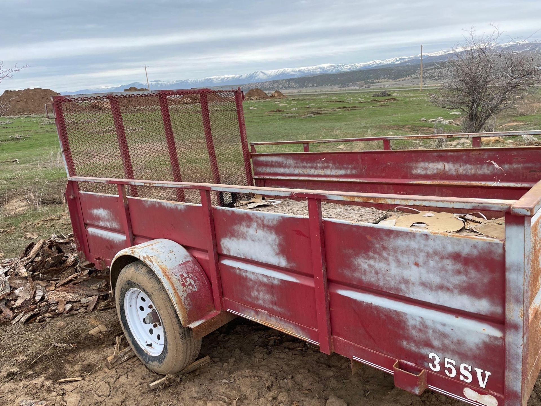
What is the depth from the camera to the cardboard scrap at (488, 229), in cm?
286.7
